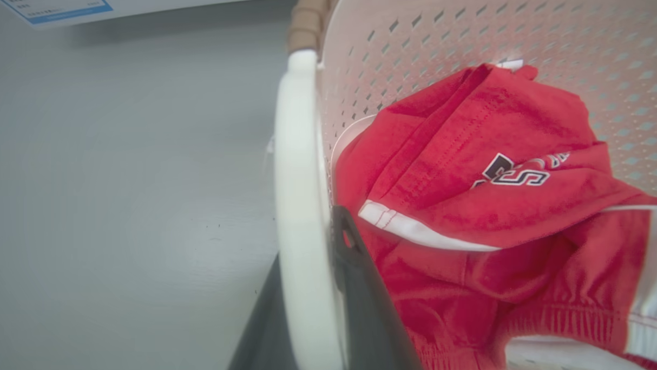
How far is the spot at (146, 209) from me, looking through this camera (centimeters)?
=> about 20.2 cm
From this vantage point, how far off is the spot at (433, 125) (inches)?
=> about 6.7 in
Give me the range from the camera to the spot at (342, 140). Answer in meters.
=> about 0.190 m
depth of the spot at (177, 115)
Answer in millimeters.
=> about 210 mm
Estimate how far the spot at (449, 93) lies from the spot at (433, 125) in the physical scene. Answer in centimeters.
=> about 2.6 cm
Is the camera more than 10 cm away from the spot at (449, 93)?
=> yes
